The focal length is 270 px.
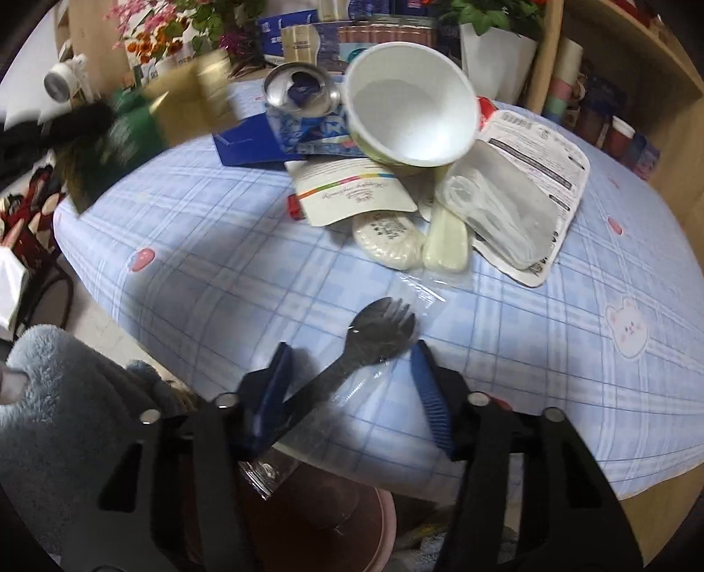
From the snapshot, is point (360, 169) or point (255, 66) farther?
point (255, 66)

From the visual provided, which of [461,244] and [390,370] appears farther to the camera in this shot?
[461,244]

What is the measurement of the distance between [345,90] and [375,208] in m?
0.072

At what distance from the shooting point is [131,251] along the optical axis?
0.571ft

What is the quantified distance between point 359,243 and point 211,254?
101 millimetres

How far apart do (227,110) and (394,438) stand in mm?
190

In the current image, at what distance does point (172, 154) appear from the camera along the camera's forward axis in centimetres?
27.6

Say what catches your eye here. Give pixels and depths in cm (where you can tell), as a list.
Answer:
- black spork [374,335]: 12.8 cm
- round brown bin [335,524]
- printed card [352,189]: 16.0 cm
- clear plastic blister pack [519,194]
- fluffy grey sleeve [66,418]
- crushed blue can [304,97]: 15.4 cm

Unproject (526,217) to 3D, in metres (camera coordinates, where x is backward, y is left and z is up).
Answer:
(-0.160, -0.123, 0.046)

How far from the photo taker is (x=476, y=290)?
147 millimetres

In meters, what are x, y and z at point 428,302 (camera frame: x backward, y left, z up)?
(-0.143, -0.041, -0.011)

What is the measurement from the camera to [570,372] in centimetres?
11.3

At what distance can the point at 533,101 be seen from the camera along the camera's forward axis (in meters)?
0.364

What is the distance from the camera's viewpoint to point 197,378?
130 millimetres

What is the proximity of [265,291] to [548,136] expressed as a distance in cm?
27.1

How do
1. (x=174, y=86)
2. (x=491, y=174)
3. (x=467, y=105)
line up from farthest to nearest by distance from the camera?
(x=491, y=174), (x=467, y=105), (x=174, y=86)

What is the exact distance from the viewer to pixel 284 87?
0.148m

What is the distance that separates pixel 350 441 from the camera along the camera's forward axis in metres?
0.109
